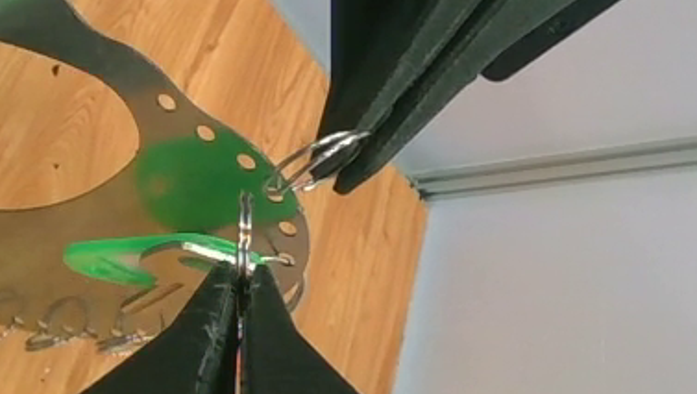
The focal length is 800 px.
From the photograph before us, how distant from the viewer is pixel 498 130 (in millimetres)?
1035

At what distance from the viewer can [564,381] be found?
35.62 inches

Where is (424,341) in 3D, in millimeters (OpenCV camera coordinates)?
(92, 181, 1019)

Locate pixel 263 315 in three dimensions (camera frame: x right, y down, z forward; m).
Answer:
(-0.012, 0.017, 0.112)

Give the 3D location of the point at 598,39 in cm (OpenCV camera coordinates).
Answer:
(26.8, -17.1, 88.4)

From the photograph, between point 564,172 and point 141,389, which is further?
point 564,172

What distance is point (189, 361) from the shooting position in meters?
0.09

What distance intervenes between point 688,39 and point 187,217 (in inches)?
32.14

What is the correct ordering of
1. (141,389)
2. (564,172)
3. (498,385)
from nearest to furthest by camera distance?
(141,389) → (498,385) → (564,172)

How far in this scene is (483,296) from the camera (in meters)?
1.02

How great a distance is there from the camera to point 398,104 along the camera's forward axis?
0.16m

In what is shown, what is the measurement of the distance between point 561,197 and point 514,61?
0.86m

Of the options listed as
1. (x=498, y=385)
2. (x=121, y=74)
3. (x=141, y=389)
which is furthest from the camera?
(x=498, y=385)

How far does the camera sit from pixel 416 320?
1.04m

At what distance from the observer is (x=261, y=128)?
2.637 feet

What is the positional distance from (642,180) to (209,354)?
0.98 meters

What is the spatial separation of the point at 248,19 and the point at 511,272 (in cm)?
46.1

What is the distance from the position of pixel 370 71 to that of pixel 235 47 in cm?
64.0

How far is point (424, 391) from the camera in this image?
97.7 cm

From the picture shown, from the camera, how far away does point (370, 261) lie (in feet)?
3.17

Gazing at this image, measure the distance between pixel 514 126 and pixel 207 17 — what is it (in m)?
0.45

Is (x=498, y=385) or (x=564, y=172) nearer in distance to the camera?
(x=498, y=385)
